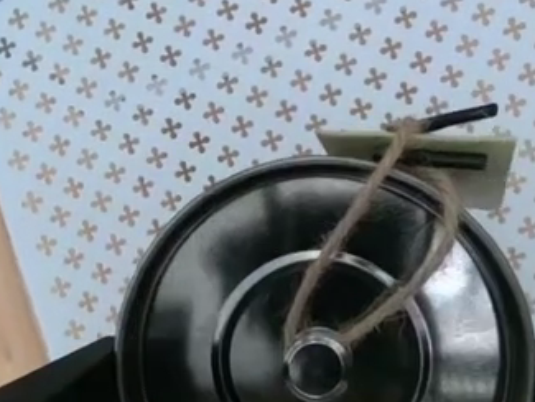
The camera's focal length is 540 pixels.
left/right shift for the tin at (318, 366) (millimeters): 3 left
